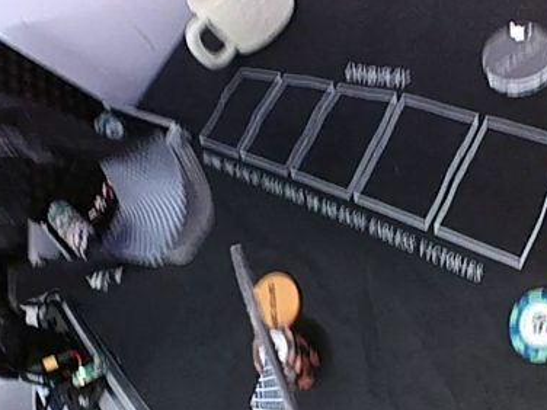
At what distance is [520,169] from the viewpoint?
1.031ft

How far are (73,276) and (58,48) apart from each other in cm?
54.0

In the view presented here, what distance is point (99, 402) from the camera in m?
0.500

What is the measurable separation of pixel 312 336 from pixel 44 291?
21.6cm

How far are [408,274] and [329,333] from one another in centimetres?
7.4

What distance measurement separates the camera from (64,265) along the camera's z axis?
21.7cm

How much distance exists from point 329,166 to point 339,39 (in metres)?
0.149

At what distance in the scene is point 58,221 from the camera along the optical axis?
63.2 cm

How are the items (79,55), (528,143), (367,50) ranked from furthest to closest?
(79,55)
(367,50)
(528,143)

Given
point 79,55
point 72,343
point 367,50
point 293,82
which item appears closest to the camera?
point 367,50

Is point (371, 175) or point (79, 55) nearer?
point (371, 175)

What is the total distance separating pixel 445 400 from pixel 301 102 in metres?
0.308

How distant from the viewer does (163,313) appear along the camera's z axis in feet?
1.583

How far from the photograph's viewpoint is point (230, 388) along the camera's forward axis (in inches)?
15.47

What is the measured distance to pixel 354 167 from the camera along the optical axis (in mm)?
406

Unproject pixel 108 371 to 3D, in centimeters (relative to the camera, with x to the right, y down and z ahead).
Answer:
(-18.6, 18.1, 50.8)

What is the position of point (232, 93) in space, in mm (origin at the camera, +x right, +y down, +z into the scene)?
(-48, -128, 559)

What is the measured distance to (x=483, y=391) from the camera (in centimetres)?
27.2

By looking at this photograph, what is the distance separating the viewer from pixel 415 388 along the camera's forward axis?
0.984ft

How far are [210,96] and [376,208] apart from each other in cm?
29.3

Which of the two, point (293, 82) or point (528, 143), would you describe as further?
point (293, 82)

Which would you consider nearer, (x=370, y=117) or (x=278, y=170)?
(x=370, y=117)

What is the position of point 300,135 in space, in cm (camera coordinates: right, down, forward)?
(2.5, -6.5, 46.1)
